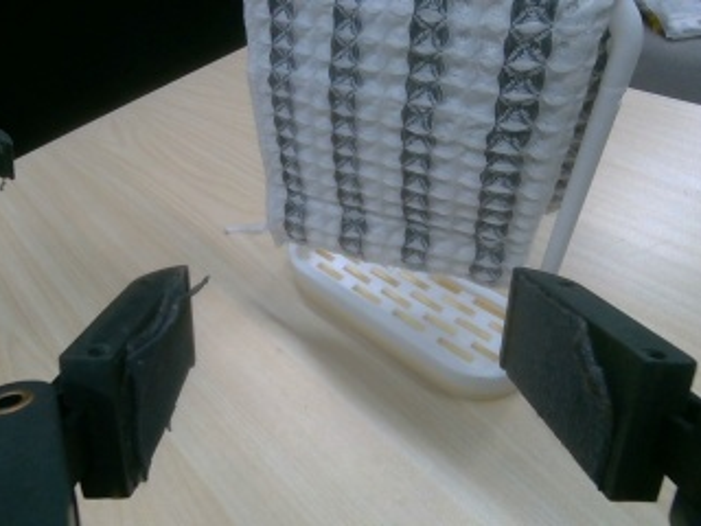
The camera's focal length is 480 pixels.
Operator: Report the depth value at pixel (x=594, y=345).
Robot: Approximately 3.1 inches.
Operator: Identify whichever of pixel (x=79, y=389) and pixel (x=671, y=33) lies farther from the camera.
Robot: Pixel (x=671, y=33).
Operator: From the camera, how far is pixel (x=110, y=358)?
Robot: Approximately 2.4 inches.
